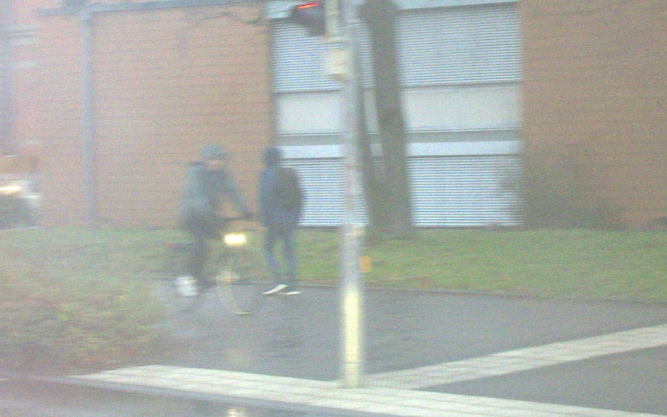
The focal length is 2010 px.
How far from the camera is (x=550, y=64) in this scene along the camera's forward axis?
3823 centimetres

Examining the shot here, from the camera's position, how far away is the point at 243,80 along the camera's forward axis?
4216 centimetres

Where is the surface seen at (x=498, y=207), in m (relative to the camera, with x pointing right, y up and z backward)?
(3.19, 0.01, -39.07)

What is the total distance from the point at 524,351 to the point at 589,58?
21041 mm

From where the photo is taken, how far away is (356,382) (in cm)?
1556

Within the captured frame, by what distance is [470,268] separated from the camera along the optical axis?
2448cm

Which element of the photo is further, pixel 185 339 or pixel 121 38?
pixel 121 38

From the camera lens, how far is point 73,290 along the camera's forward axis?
57.1 ft

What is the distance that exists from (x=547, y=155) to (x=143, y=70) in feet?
33.5

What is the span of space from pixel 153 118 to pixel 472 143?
25.8ft

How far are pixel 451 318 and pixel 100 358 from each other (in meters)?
4.32

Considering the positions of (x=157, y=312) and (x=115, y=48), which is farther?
(x=115, y=48)

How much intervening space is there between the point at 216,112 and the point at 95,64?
3.50 metres

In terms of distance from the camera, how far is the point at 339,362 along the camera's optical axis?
1674 centimetres

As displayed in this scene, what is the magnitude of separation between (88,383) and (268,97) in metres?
25.8

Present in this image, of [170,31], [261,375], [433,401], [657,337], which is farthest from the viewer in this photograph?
[170,31]

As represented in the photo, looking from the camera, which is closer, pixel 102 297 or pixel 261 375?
pixel 261 375

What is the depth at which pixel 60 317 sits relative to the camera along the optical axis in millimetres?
17281

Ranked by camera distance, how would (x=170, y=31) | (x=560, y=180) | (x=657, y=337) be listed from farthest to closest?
(x=170, y=31), (x=560, y=180), (x=657, y=337)

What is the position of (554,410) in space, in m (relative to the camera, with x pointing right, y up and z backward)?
(1.49, -1.36, -13.62)

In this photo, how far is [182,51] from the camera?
141 ft

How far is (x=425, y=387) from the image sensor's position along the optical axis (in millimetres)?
15366

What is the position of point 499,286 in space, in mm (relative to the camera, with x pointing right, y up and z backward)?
(1859, -866, -22565)
